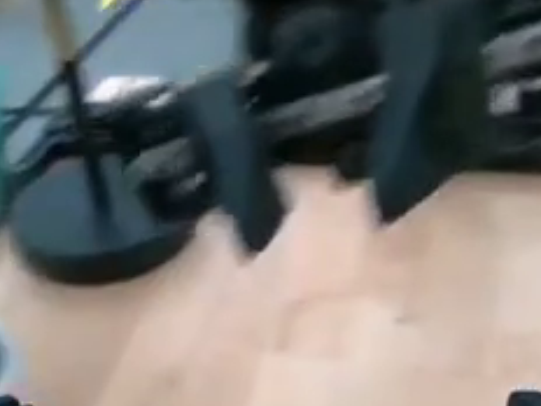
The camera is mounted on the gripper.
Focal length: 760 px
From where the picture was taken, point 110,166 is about 63.8 cm away.
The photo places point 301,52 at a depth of 28.6 cm.
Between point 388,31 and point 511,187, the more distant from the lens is point 511,187.
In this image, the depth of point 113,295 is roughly 53.9 cm.
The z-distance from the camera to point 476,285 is 52.1 cm.
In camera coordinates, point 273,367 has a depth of 46.7 cm.
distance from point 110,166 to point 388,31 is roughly 41.9 cm
